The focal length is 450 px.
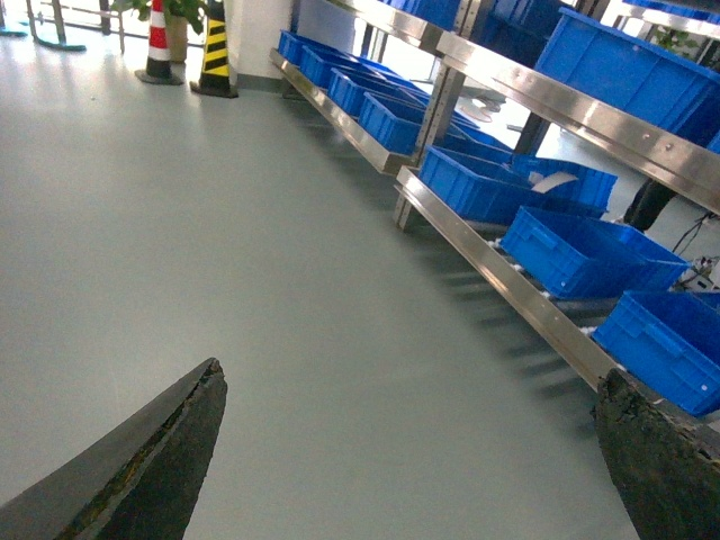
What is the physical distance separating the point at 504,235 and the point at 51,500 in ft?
5.611

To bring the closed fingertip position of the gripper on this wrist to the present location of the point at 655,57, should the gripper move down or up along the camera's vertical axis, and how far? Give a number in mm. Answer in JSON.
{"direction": "up", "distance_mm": 573}

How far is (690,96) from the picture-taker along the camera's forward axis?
41.47 inches

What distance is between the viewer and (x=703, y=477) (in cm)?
6.9

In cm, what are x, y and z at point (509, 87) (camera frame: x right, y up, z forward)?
(45.2, 62.1, 143.4)

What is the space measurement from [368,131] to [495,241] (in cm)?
93.7

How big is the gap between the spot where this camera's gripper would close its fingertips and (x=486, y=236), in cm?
171.0

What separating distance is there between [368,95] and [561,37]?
3.852 ft

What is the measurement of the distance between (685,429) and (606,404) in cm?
1.7

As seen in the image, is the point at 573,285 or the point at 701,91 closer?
the point at 701,91

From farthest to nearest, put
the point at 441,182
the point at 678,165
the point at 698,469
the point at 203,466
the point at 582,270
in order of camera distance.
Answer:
the point at 441,182, the point at 582,270, the point at 678,165, the point at 203,466, the point at 698,469

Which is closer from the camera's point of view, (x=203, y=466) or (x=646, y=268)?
(x=203, y=466)

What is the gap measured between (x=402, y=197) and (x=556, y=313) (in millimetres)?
1091

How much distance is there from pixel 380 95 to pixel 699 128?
5.476ft

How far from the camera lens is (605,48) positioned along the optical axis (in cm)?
118.9

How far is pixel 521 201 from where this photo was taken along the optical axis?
6.062ft

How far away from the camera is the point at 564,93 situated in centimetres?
125.6

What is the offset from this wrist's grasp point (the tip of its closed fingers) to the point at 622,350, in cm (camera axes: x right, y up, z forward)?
(70.7, -17.6, 115.5)

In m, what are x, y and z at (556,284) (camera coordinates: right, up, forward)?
(0.622, -0.013, 1.482)

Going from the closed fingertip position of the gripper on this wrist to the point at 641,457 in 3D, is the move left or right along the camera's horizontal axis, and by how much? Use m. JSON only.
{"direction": "right", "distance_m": 0.041}

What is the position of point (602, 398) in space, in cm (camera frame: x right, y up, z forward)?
(4.9, -2.5, 9.4)

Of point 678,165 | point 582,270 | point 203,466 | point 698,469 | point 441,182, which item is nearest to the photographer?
point 698,469

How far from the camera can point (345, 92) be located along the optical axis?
247.1 cm

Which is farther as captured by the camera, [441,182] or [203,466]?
[441,182]

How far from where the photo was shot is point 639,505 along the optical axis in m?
0.086

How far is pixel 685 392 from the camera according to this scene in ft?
3.705

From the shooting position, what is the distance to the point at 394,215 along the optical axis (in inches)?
91.08
